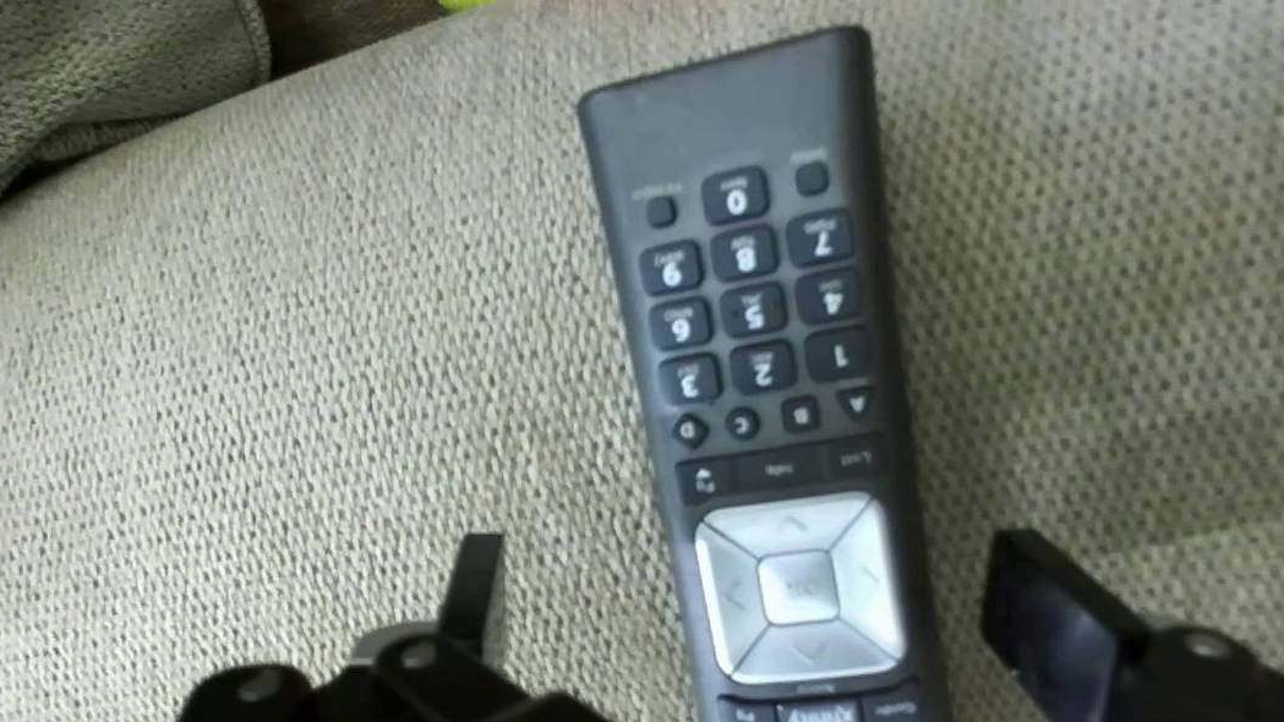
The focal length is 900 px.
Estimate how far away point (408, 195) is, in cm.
21.3
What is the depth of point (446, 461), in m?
0.197
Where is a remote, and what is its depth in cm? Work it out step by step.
Position in the image: (730, 138)
Edge pixels: (645, 422), (904, 390)
Apparent span = √((904 - 645)² + (422 - 390)²) = 261 px
True span ≈ 4.5 cm
Distance from the camera = focal length · true span / apparent span = 900 · 4.5 / 261 = 15.5 cm
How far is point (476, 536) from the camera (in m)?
0.152
